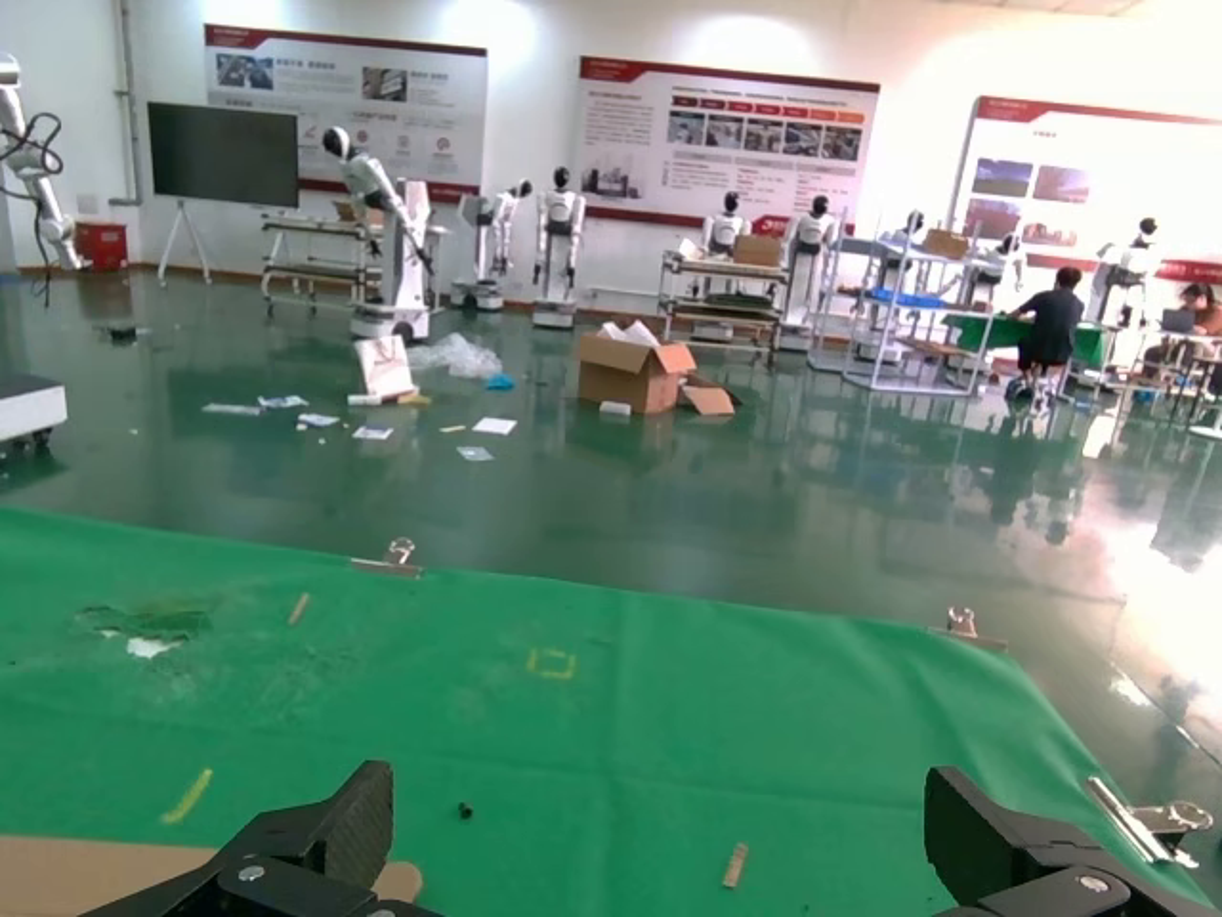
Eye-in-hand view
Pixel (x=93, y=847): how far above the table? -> 0.0 inches.
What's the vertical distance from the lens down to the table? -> 14.1 inches.
